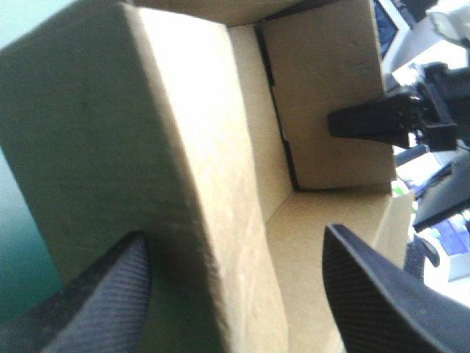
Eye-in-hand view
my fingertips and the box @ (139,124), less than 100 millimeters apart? yes
